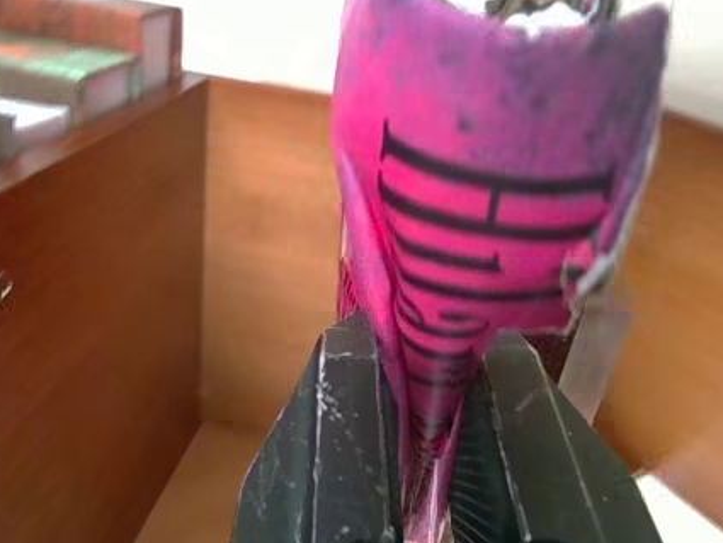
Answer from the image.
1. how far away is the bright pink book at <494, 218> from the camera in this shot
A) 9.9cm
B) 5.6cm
B) 5.6cm
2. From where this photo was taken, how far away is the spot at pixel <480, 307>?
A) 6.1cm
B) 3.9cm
A) 6.1cm
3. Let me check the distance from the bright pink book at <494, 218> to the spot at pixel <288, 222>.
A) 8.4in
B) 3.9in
A) 8.4in
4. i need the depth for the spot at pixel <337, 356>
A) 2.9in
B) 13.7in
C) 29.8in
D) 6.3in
A) 2.9in
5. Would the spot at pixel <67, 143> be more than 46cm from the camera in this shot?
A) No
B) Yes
A) No
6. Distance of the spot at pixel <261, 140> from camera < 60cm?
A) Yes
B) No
A) Yes
